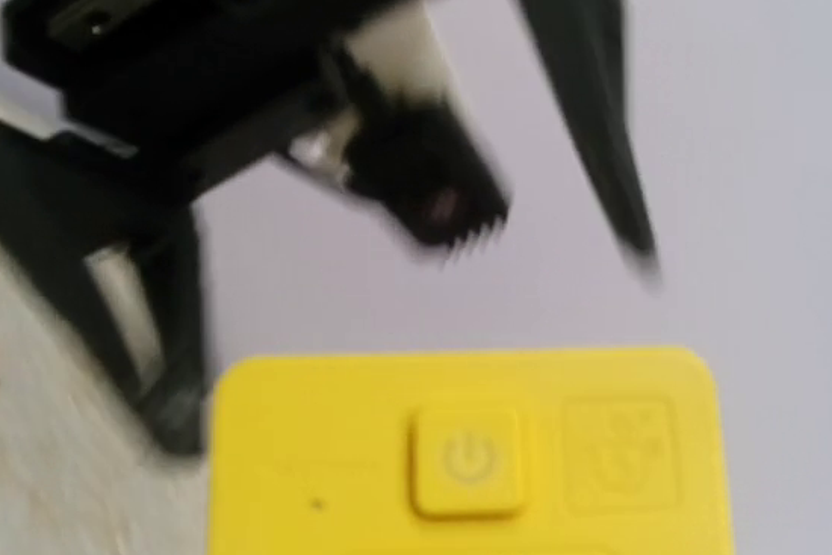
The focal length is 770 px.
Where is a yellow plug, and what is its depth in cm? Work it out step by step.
Location: (499, 499)
Edge pixels: (212, 498), (726, 498)
Apparent size = 726 − 212 = 514 px
Actual size ≈ 5.5 cm
Distance = focal length × actual size / apparent size = 770 × 5.5 / 514 = 8.2 cm
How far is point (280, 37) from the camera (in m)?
0.158
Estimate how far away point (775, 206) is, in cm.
63.6
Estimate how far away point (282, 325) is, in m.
0.750
